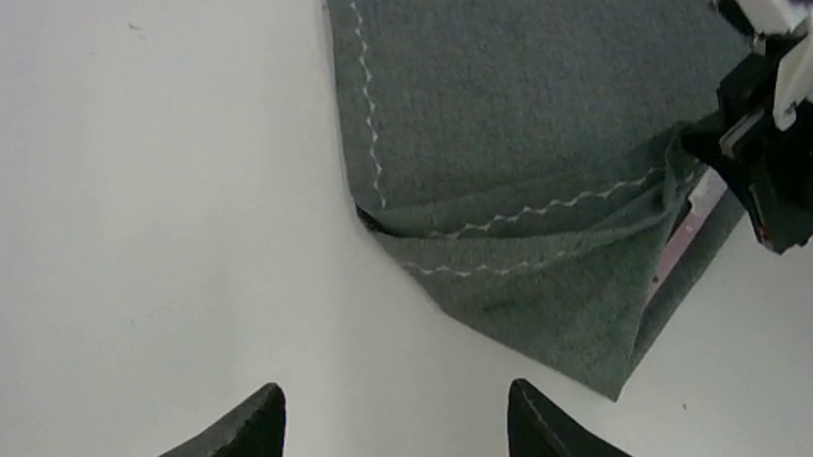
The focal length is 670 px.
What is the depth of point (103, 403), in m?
0.371
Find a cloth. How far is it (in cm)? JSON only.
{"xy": [518, 83], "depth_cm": 45.8}
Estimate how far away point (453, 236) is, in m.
0.421
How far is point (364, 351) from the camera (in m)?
0.396
